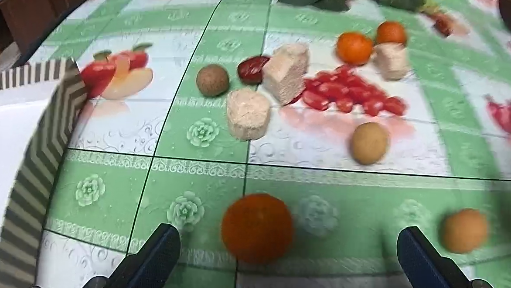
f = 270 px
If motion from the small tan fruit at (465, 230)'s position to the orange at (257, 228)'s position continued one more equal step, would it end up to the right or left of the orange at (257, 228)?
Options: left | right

left

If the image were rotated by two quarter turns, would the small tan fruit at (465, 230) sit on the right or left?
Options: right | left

left

